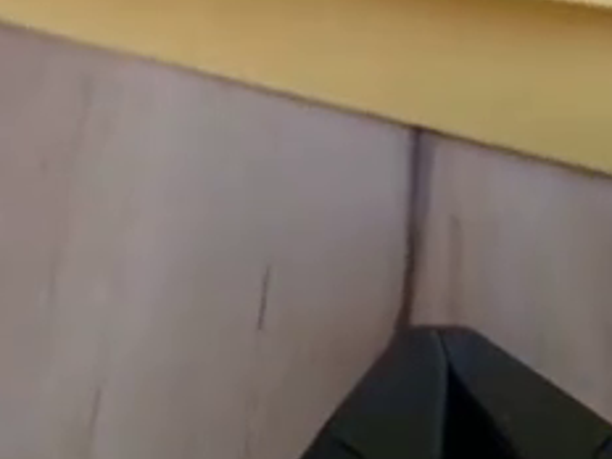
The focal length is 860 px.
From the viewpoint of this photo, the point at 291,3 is 115 mm away.
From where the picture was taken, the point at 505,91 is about 111 mm away.
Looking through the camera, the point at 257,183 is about 114 mm away.
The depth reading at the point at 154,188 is 116 mm.
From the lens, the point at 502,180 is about 111 mm away.
